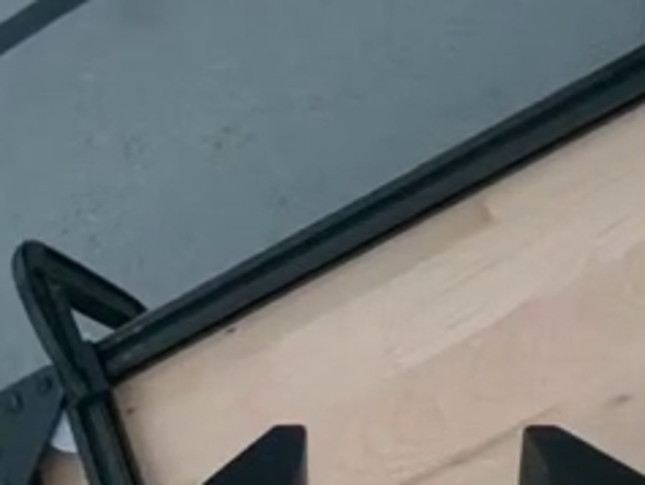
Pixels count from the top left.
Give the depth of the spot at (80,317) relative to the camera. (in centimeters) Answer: 55.7 cm.
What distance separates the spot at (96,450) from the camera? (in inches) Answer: 17.6 in.
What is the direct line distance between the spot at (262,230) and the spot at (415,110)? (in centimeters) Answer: 32.2 cm.
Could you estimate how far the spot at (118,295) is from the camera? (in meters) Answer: 0.564 m.
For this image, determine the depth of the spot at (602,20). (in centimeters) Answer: 142.0 cm.
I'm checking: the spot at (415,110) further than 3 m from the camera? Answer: No.
